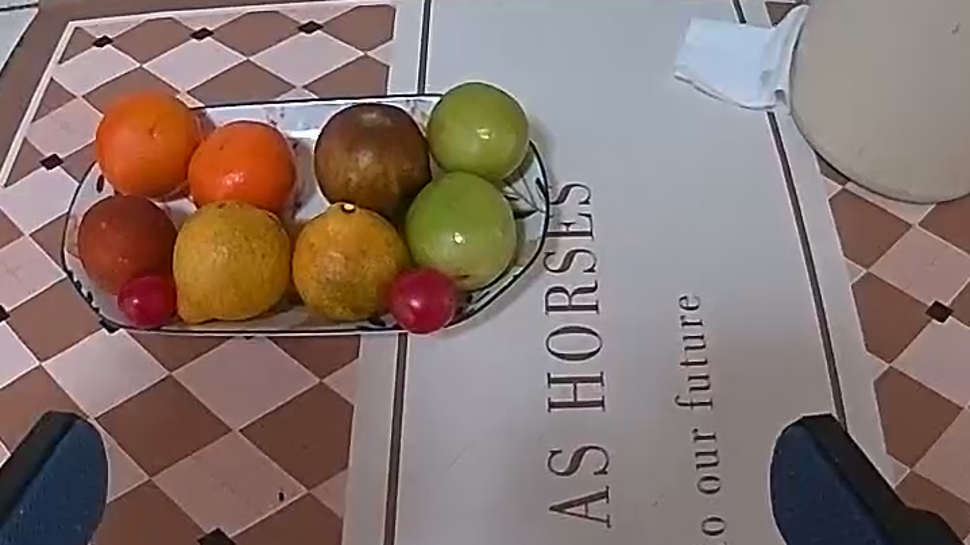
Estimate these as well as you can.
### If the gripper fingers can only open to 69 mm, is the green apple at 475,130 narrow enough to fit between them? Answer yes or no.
Yes.

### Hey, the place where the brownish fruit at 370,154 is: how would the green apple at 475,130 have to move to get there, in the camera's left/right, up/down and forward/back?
53 mm to the left / 12 mm down / 2 mm back.

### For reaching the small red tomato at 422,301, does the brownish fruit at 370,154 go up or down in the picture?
Down.

